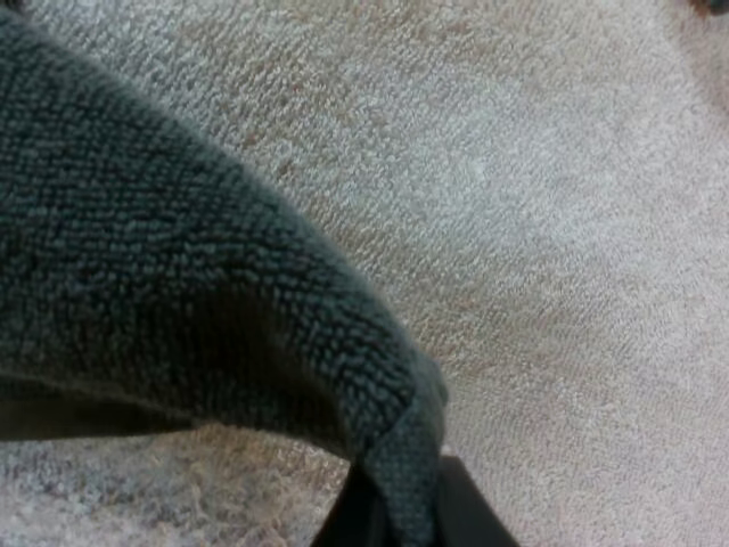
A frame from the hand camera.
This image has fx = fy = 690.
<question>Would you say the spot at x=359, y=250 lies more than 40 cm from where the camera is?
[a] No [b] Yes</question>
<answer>[a] No</answer>
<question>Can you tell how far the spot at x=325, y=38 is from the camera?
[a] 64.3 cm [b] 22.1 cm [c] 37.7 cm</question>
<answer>[b] 22.1 cm</answer>
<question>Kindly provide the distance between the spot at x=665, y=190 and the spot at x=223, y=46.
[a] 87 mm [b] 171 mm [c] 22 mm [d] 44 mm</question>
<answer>[b] 171 mm</answer>
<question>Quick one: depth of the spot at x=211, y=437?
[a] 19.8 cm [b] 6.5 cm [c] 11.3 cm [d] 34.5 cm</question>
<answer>[a] 19.8 cm</answer>
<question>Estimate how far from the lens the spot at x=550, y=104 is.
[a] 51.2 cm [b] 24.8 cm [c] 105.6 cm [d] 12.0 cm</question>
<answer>[b] 24.8 cm</answer>
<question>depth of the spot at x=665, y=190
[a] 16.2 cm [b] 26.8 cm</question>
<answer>[b] 26.8 cm</answer>
